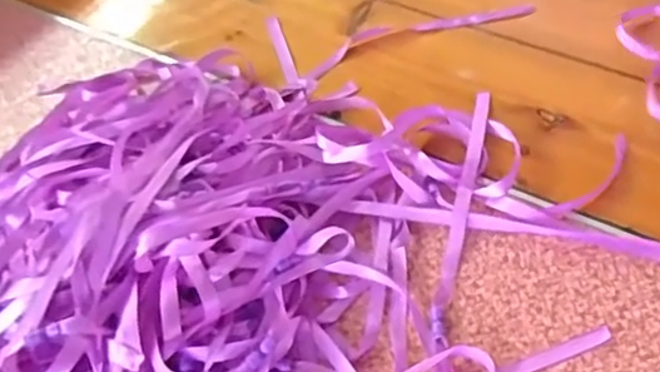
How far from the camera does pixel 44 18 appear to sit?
0.701 metres

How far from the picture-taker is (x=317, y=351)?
450mm

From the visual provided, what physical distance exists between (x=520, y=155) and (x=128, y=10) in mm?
406

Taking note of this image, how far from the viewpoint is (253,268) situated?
0.460m

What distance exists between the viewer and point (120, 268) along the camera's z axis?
46.3 centimetres

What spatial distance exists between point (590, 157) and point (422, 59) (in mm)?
166

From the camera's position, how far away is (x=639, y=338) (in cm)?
40.9

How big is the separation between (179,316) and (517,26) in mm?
351

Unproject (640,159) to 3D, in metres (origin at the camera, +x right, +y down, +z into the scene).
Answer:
(0.222, -0.019, 0.477)

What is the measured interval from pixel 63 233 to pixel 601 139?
1.199 feet

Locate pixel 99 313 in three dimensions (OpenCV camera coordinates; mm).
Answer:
(-135, 76, 452)

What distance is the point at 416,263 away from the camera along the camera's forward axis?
1.547 ft

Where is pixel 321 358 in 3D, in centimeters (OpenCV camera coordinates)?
(-0.3, 10.6, 44.8)

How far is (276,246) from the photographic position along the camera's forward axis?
470 mm

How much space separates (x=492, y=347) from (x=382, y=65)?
0.255 meters

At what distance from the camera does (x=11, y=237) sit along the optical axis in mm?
524

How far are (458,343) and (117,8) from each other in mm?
466

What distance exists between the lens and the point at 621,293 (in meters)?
0.427
